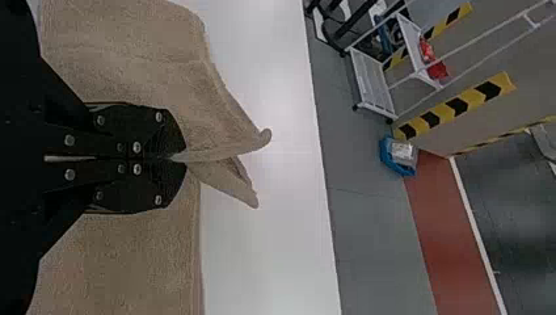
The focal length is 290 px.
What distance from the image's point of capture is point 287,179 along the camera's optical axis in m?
0.409

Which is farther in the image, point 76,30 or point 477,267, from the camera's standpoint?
point 477,267

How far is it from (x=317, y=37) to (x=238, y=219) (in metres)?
2.108

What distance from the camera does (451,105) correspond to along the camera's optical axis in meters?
1.913

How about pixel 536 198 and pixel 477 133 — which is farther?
pixel 536 198

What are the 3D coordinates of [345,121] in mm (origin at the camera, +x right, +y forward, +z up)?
(434, 1956, 239)

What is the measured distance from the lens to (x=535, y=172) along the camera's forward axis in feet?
13.764

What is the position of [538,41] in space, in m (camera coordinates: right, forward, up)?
(1.424, 1.574, 0.639)

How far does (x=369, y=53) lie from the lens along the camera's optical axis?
2522 mm

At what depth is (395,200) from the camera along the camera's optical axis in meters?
1.932

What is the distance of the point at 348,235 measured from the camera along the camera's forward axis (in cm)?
154.1

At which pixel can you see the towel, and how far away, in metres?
(143, 72), 0.311 metres

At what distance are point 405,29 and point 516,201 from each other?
8.863 feet

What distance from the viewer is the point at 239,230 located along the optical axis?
337mm

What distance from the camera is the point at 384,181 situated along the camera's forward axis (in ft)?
6.366

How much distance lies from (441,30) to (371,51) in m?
0.605

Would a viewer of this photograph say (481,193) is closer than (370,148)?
No

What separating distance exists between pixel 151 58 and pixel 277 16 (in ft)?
1.009
